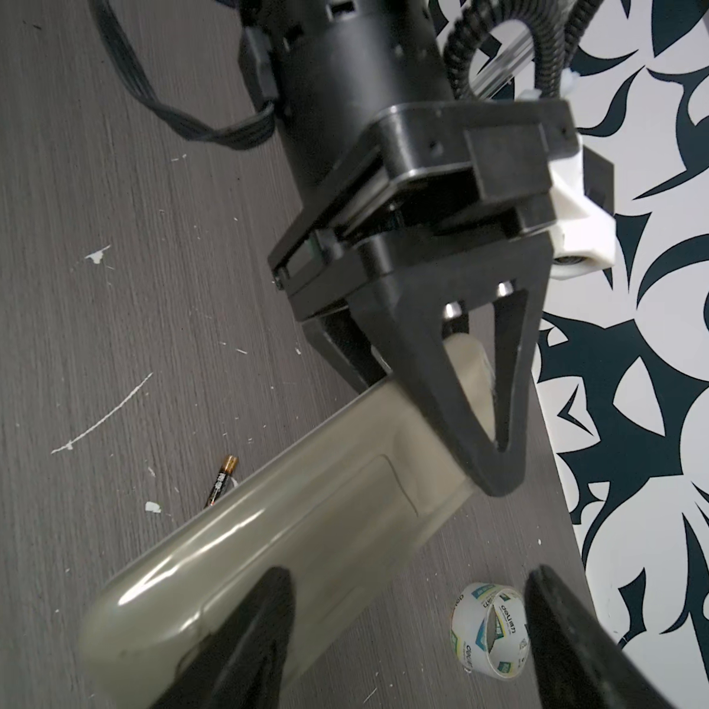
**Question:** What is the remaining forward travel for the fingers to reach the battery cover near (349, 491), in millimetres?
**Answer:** 21 millimetres.

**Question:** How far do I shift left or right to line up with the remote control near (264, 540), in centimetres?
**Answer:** Left 3.5 centimetres.

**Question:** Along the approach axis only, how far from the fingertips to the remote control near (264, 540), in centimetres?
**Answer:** 0.7 centimetres.

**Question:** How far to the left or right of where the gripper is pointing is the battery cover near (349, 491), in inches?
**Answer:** Left 0.6 inches.

